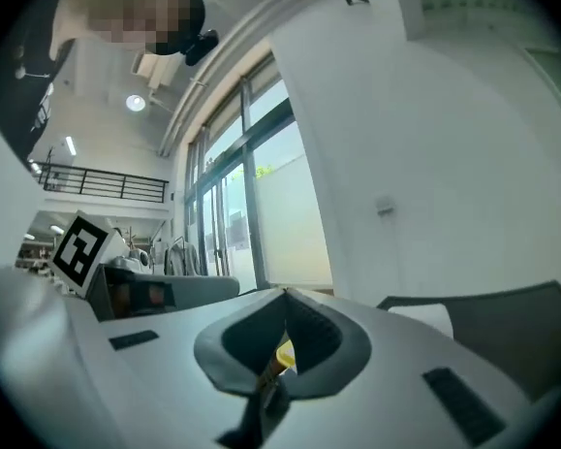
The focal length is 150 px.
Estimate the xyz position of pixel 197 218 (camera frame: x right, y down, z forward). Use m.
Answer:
(-1.640, -0.103, 2.668)

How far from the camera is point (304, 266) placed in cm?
130.7

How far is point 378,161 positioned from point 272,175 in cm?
113.2

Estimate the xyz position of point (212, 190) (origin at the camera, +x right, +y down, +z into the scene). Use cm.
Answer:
(-118.1, -58.0, 237.5)

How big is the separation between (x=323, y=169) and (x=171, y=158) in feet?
16.806

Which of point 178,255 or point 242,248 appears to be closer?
point 242,248

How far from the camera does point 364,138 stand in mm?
695

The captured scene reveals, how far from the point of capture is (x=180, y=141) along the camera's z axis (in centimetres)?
335.9

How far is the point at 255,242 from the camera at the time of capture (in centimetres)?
163.9

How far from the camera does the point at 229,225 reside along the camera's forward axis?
2.043 m

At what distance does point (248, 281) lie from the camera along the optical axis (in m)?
1.786

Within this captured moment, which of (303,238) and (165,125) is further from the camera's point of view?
(165,125)

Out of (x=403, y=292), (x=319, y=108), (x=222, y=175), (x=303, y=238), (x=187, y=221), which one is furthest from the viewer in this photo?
(x=187, y=221)

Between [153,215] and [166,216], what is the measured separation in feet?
1.169

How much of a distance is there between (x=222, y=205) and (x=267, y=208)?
3.214 ft

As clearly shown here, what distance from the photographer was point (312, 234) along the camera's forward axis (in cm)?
126.4

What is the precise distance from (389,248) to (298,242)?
816 mm

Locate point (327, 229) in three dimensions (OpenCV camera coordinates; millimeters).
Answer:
(278, 30, 846)

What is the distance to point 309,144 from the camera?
92.5cm

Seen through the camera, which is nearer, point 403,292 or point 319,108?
point 403,292

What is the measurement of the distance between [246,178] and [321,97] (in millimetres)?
1233

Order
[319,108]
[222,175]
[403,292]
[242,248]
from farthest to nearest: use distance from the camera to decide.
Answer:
[222,175]
[242,248]
[319,108]
[403,292]

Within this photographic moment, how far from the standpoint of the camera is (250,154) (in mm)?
1800
